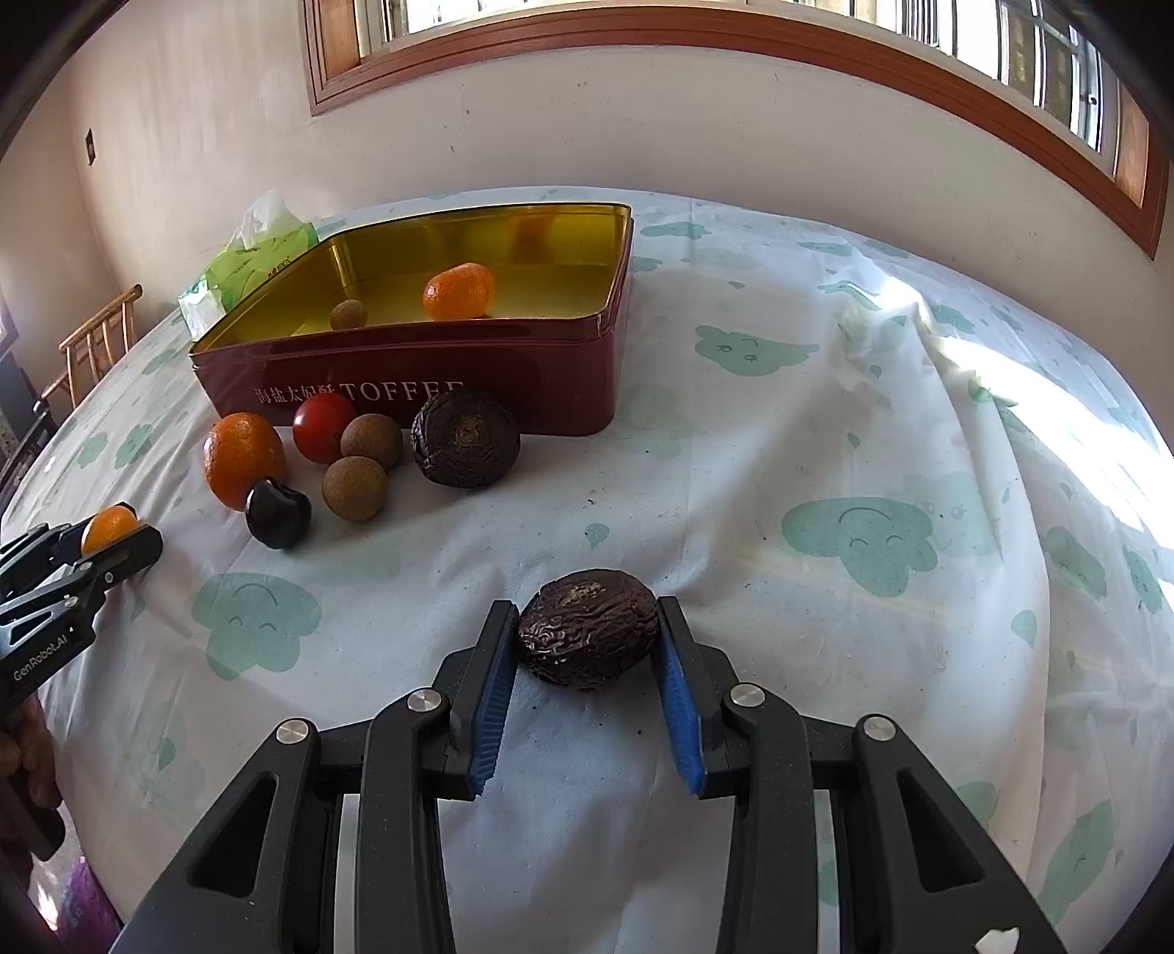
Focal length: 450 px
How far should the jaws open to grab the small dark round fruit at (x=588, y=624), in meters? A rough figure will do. 0.03
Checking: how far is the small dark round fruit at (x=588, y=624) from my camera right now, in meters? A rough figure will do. 0.10
